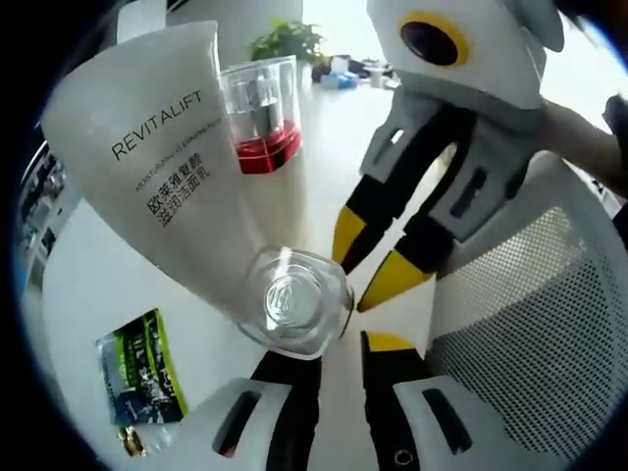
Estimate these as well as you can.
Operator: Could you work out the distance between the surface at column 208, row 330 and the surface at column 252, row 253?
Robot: Estimated: 124 millimeters.
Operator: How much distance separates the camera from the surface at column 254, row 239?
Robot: It's 84 millimeters away.
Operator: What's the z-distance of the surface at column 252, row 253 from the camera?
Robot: The surface at column 252, row 253 sits about 84 millimeters away.
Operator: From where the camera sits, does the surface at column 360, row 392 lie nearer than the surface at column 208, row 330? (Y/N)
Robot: Y
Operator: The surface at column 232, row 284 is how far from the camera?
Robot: It's about 73 millimeters away.
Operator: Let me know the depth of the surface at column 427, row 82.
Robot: It's 67 millimeters away.
